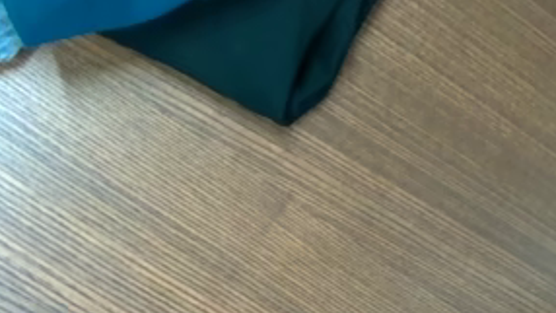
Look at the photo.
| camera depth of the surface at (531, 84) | 353 mm |
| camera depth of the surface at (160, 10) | 262 mm |
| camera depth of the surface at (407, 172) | 331 mm |
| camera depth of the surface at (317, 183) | 320 mm |
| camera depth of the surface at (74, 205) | 295 mm |
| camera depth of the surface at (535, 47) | 356 mm |
